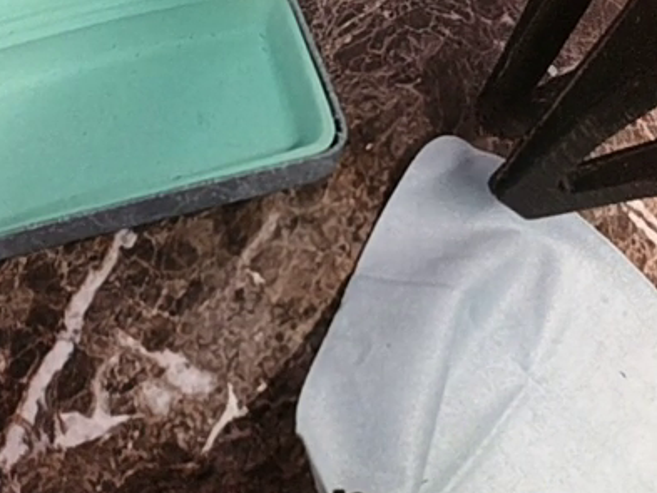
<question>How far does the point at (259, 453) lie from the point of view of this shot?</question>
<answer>13.4 centimeters or so.</answer>
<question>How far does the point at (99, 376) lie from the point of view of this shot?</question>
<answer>13.5 centimeters or so.</answer>
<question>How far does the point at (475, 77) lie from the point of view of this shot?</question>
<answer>18.0 centimeters or so.</answer>
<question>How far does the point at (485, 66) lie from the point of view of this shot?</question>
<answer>18.2 centimeters or so.</answer>
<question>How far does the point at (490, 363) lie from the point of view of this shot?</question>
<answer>14.7 centimeters or so.</answer>
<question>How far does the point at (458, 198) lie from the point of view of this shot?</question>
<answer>16.0 centimeters or so.</answer>
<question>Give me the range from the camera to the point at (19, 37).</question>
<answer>Around 14.5 centimeters.</answer>
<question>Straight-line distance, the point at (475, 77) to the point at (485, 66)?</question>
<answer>About 0.7 centimeters, straight-line.</answer>
